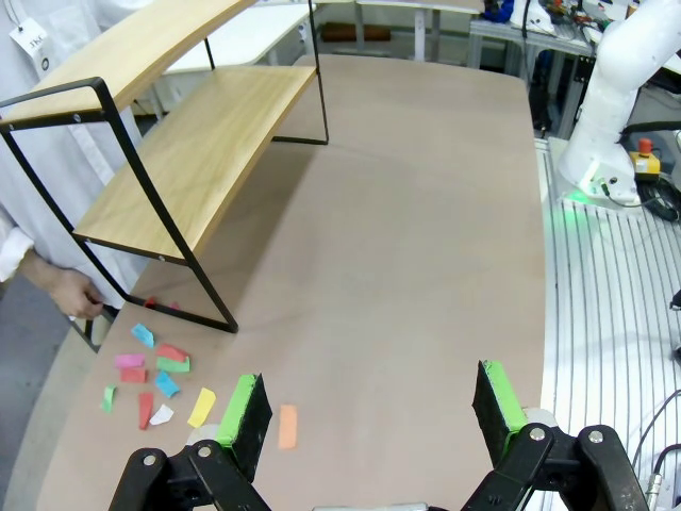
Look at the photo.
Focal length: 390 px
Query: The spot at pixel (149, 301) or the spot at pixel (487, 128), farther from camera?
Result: spot at pixel (487, 128)
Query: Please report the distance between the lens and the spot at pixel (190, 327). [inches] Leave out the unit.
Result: 19.5
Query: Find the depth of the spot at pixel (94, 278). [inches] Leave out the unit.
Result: 25.0
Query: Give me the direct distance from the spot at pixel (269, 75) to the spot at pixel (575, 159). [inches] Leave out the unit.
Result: 26.8
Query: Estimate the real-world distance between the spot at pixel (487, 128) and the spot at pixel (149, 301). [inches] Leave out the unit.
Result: 27.1
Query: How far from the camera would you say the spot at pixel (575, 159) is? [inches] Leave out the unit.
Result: 29.9
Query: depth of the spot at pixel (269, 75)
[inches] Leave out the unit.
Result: 22.3
